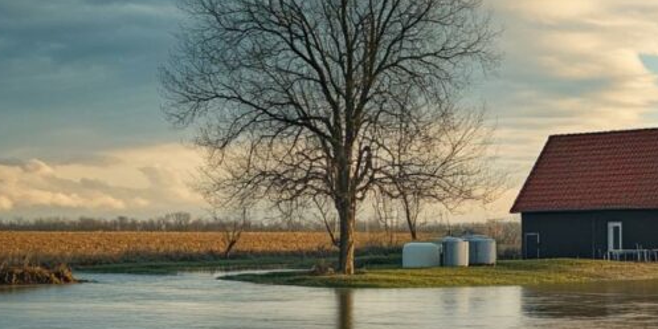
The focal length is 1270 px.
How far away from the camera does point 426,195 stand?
150 ft

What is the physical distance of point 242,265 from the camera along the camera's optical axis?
2419 inches

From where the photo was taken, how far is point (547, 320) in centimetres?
2532

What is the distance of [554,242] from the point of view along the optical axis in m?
64.1

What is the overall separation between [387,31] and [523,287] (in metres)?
11.4

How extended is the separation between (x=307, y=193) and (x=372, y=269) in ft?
23.2

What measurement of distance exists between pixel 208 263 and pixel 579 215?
18882mm

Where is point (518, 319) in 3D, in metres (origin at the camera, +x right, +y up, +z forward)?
(3.88, -3.18, 25.85)

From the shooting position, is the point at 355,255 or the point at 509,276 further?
the point at 355,255

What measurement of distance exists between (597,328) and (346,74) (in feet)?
82.0

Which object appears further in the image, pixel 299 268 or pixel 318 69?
pixel 299 268

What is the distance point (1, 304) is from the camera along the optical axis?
32350 millimetres

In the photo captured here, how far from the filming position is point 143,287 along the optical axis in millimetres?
42370

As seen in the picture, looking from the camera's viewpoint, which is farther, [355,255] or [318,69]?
[355,255]

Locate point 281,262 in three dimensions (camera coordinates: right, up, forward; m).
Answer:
(-2.31, -4.86, 64.28)

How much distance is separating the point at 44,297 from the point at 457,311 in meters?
12.6

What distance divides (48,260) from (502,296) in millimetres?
24206

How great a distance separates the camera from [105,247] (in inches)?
3142

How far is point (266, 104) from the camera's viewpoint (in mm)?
47025

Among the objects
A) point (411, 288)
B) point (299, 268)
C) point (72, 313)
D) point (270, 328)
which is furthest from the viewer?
point (299, 268)

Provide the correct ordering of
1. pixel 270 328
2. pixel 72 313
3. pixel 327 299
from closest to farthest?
pixel 270 328
pixel 72 313
pixel 327 299

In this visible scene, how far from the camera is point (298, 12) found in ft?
154

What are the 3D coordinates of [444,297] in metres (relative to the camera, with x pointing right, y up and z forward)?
(3.17, -3.67, 34.91)
